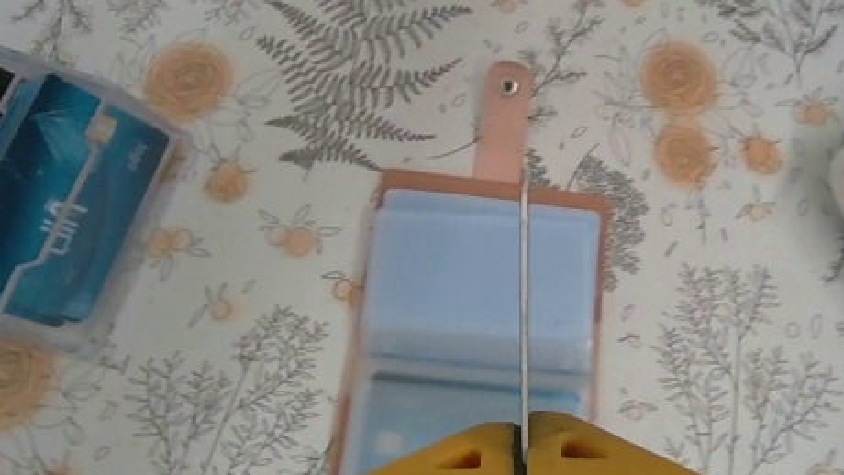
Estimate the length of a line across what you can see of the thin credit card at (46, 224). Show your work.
Physical size: about 8.9 cm
Endpoints: (1, 309), (111, 106)
Size in the image = sqrt((111 - 1)^2 + (309 - 106)^2) = 231 px
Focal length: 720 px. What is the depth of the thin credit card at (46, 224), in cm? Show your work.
Depth = focal length * physical size / size in the image = 720 * 8.9 / 231 = 27.7 cm
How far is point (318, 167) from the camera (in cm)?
33.2
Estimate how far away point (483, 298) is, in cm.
30.5
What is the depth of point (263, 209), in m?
0.323
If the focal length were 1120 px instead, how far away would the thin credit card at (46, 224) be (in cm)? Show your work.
Depth = focal length * physical size / size in the image = 1120 * 8.9 / 231 = 43.2 cm
